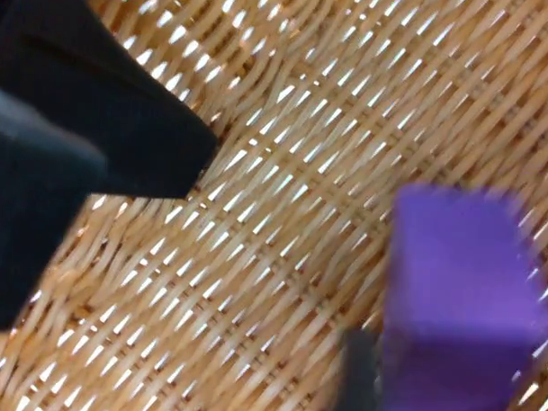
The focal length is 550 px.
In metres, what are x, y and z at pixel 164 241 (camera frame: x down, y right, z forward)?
(0.011, -0.034, 0.171)

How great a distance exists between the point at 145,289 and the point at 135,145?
5.1 centimetres

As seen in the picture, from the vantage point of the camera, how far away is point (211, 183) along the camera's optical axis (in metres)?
0.170

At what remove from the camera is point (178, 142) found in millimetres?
149

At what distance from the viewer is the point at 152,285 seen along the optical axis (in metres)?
0.170

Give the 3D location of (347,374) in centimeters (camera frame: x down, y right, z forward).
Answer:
(2.8, 1.2, 9.2)

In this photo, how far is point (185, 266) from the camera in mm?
169

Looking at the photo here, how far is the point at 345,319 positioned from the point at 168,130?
0.074 meters

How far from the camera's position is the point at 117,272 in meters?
0.172

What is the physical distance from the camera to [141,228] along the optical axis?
172 mm

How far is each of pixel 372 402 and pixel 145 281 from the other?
10.4cm

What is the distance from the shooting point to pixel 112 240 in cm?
17.2

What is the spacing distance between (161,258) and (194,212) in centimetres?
1.8

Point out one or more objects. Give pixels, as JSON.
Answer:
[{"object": "purple block", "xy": [460, 302]}]

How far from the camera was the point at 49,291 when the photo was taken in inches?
6.74
